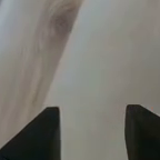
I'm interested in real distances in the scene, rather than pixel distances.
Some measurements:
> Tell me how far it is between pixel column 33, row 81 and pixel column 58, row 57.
0.020 m
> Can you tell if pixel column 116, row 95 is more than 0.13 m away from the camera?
Yep
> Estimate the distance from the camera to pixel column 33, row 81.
0.209 m
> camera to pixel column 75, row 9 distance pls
0.206 m
